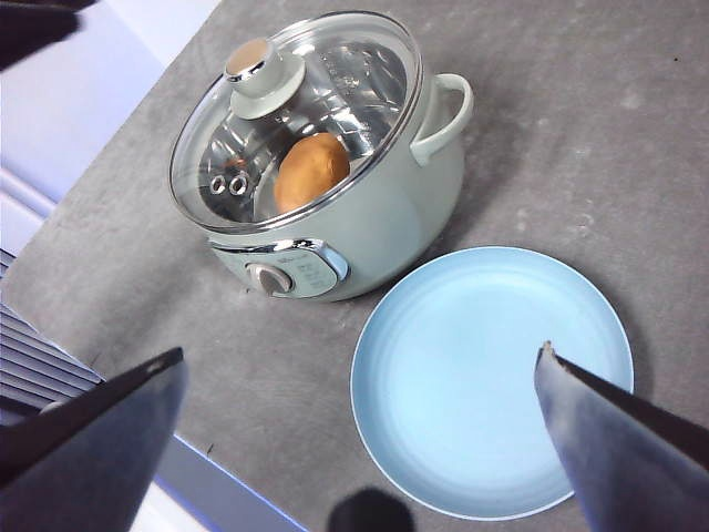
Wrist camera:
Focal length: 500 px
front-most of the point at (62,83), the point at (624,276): the point at (624,276)
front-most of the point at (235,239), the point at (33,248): the point at (235,239)
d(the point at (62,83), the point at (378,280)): 1279 millimetres
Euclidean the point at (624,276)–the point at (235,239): 292 millimetres
